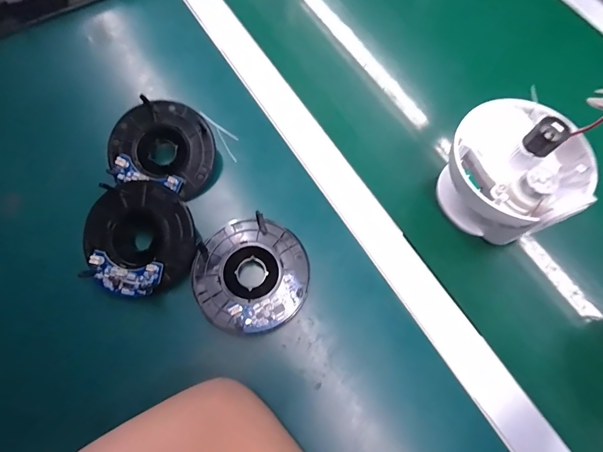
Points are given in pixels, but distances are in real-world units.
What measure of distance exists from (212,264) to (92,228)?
114 millimetres

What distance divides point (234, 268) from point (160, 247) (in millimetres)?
70

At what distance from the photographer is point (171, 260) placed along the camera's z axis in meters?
0.313

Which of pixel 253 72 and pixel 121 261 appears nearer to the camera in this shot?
pixel 121 261

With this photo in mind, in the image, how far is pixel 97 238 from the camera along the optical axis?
31.7cm

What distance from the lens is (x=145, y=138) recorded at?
349 mm

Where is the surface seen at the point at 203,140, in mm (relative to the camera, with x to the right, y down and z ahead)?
(-100, -86, 355)

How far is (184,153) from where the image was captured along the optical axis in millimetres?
355

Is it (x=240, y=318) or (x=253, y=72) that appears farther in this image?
(x=253, y=72)

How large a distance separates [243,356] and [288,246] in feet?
0.344

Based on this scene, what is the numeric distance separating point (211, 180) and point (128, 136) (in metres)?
0.090

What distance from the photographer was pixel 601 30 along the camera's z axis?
48.3cm

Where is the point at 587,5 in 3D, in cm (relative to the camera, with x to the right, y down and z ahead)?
(40.1, -31.0, 49.3)

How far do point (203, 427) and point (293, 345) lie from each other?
0.107 meters

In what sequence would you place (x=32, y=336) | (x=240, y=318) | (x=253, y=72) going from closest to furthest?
(x=240, y=318), (x=32, y=336), (x=253, y=72)

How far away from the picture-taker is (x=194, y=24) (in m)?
0.443

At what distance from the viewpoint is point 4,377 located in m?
0.305

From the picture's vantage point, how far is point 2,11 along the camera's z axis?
1.313 feet

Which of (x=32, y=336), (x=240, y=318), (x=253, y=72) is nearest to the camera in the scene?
(x=240, y=318)

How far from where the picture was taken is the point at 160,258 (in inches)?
12.35

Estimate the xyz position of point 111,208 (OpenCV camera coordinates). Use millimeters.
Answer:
(-174, -16, 320)

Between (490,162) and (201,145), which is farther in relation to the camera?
(201,145)
